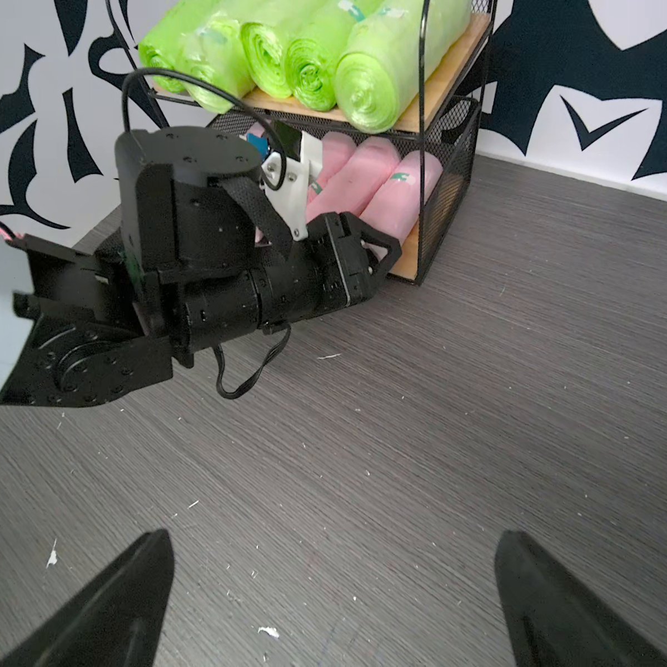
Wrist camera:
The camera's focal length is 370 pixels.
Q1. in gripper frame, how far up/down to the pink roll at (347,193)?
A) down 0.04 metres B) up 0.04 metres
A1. B) up 0.04 metres

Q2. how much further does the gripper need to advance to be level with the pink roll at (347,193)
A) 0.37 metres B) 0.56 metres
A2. A) 0.37 metres

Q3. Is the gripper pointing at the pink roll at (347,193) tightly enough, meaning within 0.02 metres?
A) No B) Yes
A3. A) No

